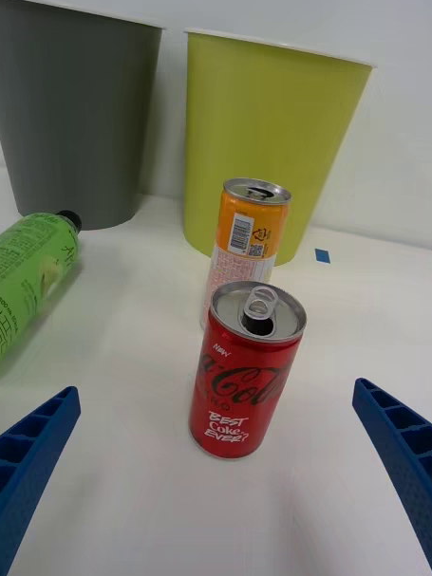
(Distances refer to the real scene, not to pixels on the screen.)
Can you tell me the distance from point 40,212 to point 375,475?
0.44m

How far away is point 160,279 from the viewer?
1.320 ft

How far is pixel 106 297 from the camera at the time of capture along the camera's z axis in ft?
1.18

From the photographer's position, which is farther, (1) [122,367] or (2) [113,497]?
(1) [122,367]

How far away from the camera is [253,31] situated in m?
0.46

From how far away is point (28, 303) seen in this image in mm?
275

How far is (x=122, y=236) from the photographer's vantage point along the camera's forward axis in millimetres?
470

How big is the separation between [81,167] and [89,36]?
0.13 metres

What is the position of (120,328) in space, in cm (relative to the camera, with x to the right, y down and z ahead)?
(-8.4, 3.6, 32.6)

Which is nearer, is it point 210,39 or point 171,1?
point 210,39

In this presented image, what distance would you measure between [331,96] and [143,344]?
0.944ft

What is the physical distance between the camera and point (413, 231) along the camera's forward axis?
1.919 ft

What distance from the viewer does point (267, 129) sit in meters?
0.36

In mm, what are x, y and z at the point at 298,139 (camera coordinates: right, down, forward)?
(82, -147, 368)

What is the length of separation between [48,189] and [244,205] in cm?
27.7

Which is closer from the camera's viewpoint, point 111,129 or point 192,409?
point 192,409

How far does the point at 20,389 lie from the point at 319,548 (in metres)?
0.21

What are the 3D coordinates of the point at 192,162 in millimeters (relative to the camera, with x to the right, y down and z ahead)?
(-27, -143, 425)

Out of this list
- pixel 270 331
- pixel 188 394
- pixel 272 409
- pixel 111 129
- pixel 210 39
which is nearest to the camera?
pixel 270 331

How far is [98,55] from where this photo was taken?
35.5cm

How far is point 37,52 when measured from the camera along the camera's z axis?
0.34m

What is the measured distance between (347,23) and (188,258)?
1.129ft

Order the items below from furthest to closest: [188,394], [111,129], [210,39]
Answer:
1. [111,129]
2. [210,39]
3. [188,394]
